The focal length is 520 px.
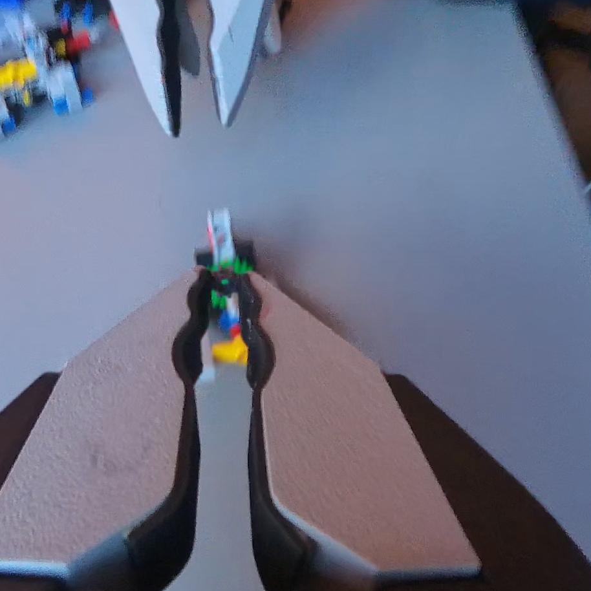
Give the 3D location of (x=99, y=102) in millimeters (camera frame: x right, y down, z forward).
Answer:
(-116, -113, 301)

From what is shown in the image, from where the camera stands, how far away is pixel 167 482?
7.1cm

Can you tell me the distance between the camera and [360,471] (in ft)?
0.25

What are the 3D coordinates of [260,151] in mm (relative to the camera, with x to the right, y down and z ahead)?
(-20, -76, 282)

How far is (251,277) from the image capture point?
12.8 cm

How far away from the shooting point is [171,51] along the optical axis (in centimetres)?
20.7

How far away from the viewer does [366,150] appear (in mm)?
284

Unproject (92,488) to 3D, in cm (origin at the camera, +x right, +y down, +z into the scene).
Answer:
(-2.9, 2.7, 6.9)

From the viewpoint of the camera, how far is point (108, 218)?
25.4cm

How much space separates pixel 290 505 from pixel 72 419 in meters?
0.04

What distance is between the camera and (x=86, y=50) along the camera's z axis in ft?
1.07

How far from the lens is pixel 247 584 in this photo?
0.17 metres

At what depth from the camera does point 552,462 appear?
200 mm
